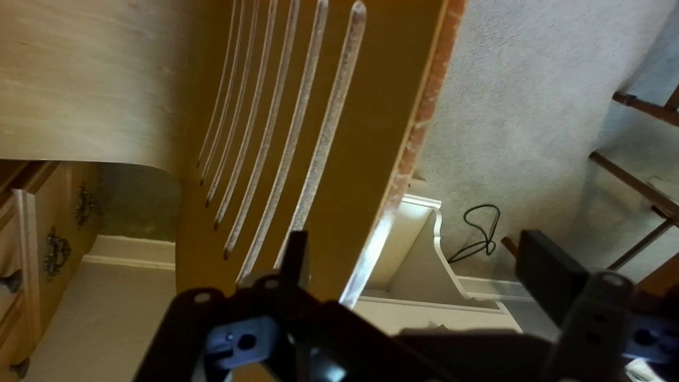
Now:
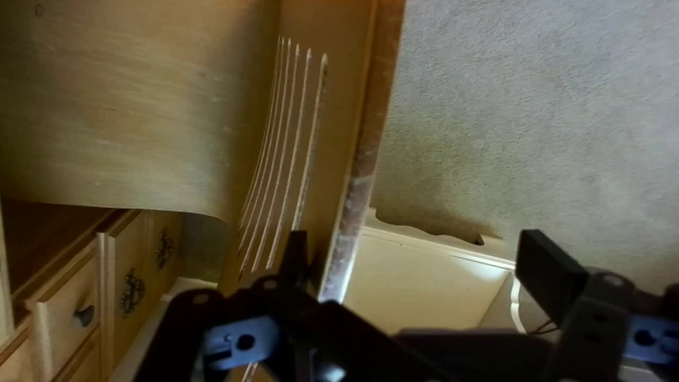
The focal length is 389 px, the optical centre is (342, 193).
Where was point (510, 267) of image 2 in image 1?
[434, 205]
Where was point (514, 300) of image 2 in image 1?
[437, 234]
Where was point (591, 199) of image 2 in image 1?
[500, 142]
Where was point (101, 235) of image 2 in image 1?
[18, 192]
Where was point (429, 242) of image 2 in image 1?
hidden
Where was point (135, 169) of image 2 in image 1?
[56, 115]
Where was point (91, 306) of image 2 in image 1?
[19, 271]
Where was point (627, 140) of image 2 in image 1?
[531, 88]
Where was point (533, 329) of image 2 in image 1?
[450, 256]
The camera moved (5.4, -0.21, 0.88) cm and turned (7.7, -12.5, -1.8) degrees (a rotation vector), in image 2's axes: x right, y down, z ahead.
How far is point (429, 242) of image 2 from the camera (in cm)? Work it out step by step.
In image 1: hidden, so can't triangulate
Depth: about 93.9 cm
